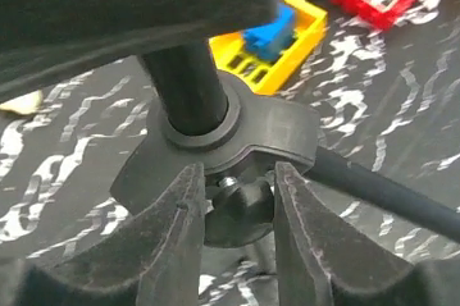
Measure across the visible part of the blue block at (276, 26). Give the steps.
Real size ≈ 5.0 cm
Edge pixels: (254, 55), (290, 8)
Size in pixels = √((290 − 254)² + (55 − 8)²) = 59 px
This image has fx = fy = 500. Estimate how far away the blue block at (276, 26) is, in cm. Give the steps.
Depth = focal length × real size / size in pixels = 500 × 5.0 / 59 = 42.4 cm
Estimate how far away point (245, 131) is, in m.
0.152
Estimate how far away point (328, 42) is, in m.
0.452
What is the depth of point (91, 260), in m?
0.079
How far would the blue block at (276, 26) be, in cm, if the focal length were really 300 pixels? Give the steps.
Depth = focal length × real size / size in pixels = 300 × 5.0 / 59 = 25.4 cm
